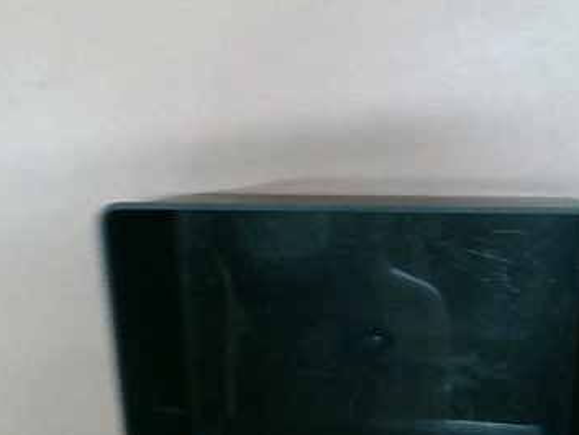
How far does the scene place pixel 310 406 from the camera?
494 millimetres

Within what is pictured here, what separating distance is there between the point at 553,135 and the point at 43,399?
18.41 inches

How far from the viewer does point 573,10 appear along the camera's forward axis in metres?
0.411

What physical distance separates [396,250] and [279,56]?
160mm

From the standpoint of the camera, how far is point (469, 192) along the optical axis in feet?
1.468

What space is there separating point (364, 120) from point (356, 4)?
0.078 meters

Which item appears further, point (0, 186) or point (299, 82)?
point (0, 186)

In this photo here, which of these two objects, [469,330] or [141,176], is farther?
[141,176]

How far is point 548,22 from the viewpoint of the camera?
41.6cm

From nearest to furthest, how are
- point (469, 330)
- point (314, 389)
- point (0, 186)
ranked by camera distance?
point (469, 330) < point (314, 389) < point (0, 186)

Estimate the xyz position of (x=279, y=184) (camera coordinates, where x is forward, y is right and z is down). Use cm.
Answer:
(47.9, -0.6, -2.3)

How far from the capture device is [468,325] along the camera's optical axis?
45.5cm

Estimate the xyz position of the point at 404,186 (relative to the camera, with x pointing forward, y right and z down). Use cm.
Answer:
(45.8, 8.4, -2.2)

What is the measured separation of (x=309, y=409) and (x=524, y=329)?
17.9 centimetres

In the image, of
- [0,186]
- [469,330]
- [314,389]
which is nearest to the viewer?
[469,330]

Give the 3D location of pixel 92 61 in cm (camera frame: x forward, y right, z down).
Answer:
(49.5, -14.2, -11.2)

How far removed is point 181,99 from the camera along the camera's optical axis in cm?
48.5

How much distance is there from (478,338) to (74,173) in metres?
0.333

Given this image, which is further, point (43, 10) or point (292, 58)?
point (43, 10)

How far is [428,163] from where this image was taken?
45.1 cm

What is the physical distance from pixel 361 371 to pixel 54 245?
0.264 metres

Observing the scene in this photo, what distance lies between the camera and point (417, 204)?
38.2 cm

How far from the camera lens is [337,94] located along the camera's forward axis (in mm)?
457
